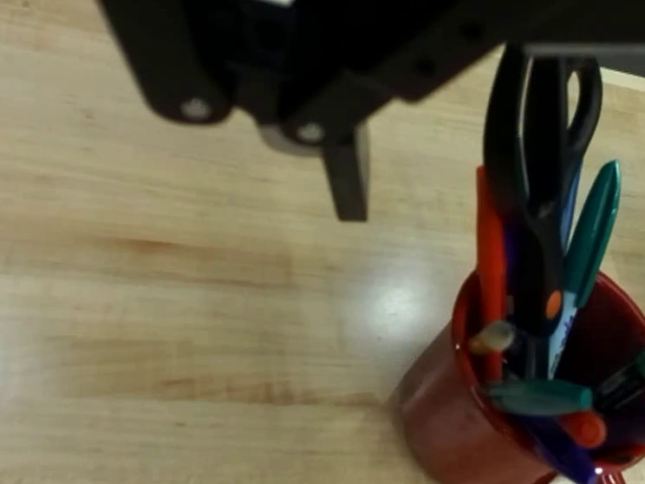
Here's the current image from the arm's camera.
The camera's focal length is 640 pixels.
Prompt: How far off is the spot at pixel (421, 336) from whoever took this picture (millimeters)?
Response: 279 mm or so.

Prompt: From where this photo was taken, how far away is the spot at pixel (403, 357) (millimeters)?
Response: About 271 mm.

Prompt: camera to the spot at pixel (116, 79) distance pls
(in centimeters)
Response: Somewhere near 33.0 cm.

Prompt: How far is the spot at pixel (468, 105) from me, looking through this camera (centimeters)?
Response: Estimated at 38.1 cm.

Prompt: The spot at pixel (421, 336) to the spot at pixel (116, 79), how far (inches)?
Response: That's roughly 7.6 in.

